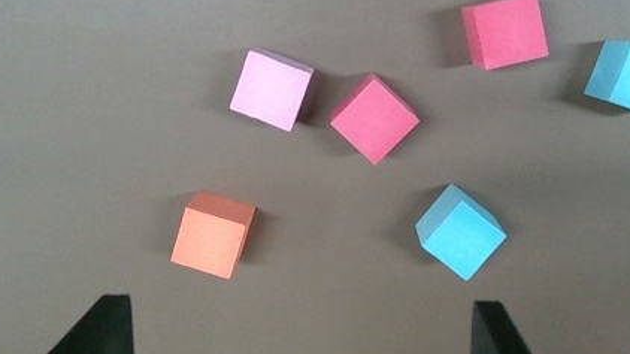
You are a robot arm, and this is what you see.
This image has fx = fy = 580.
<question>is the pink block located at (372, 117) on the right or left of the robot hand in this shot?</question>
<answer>right</answer>
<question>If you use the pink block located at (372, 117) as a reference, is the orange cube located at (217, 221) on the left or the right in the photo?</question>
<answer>left</answer>
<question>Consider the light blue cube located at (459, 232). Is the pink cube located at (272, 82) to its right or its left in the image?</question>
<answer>left</answer>
